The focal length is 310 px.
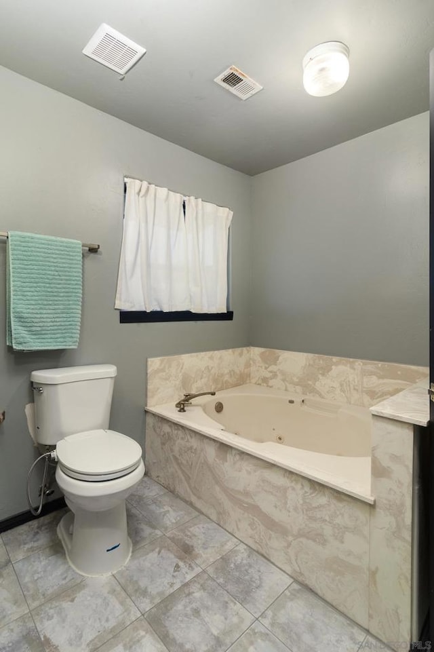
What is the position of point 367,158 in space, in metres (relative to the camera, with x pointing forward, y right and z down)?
(2.13, 1.03, -1.15)

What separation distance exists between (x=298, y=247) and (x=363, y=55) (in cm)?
125

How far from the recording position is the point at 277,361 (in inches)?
107

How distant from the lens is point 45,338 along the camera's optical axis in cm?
167

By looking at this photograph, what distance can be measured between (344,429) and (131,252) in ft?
6.10

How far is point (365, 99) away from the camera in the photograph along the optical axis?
177 centimetres

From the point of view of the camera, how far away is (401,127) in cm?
196

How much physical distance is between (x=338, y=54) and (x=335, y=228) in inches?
43.1

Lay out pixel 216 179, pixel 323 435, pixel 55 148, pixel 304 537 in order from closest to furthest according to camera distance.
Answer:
pixel 304 537
pixel 55 148
pixel 323 435
pixel 216 179

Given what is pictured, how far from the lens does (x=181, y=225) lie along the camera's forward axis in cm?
237

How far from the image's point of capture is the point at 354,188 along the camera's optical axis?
220 centimetres

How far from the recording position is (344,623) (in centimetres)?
120

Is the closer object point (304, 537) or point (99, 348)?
point (304, 537)

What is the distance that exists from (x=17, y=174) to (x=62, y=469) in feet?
5.00

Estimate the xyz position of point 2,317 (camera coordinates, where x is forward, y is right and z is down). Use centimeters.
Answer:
(163, -113, -4)

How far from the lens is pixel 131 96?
1782mm

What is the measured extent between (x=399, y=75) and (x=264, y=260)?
150 cm

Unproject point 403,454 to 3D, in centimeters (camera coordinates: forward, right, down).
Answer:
(109, 66, 45)

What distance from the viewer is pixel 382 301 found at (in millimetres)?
2094

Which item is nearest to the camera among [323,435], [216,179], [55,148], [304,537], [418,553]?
[418,553]

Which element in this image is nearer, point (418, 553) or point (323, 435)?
point (418, 553)

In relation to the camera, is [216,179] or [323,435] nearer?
[323,435]

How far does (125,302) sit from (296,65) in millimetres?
1613
